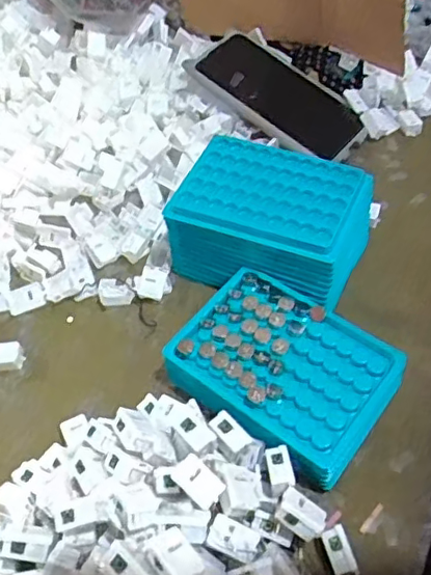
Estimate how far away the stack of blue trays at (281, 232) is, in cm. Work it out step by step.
Endpoints: (169, 199), (365, 248)
Real size ≈ 15.3 cm
Size in pixels = √((365 − 169)² + (248 − 199)²) = 202 px
Focal length ≈ 600 px
Distance = focal length × real size / size in pixels = 600 × 15.3 / 202 = 45.4 cm
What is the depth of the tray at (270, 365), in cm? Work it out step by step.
Endpoints: (199, 310), (371, 431)
Real size ≈ 14.2 cm
Size in pixels = √((371 − 199)² + (431 − 310)²) = 210 px
Distance = focal length × real size / size in pixels = 600 × 14.2 / 210 = 40.6 cm
